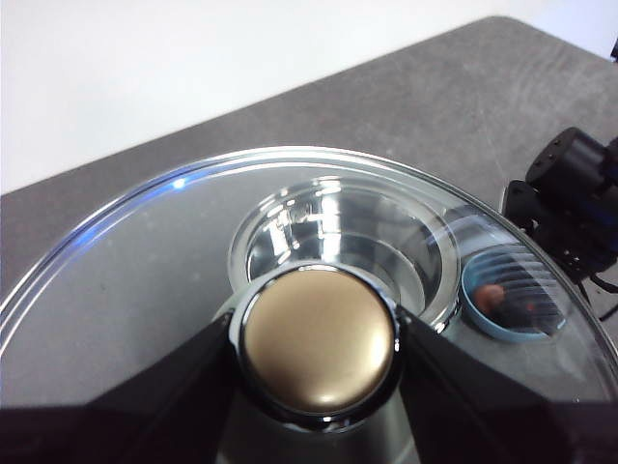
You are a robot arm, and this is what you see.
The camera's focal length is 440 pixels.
<question>Please tell me the depth of the round knob seen at (319, 342) as seen from the camera. [cm] No need to be exact.</question>
<answer>10</answer>
<question>Length of the straight line joining the lid seen at (146, 291) and the round knob seen at (319, 342), in cm? No need to be exact.</question>
<answer>10</answer>
<question>how far behind point (331, 413), depth-wise, is the lid seen at (146, 291), in cm? No need to be exact.</question>
<answer>8</answer>
<question>Measure how far point (268, 413) and point (90, 188) are from each other. [cm] No need to be exact.</question>
<answer>77</answer>
<question>What depth would a depth sensor at the camera report for point (372, 391), in cm? No need to be exact.</question>
<answer>10</answer>
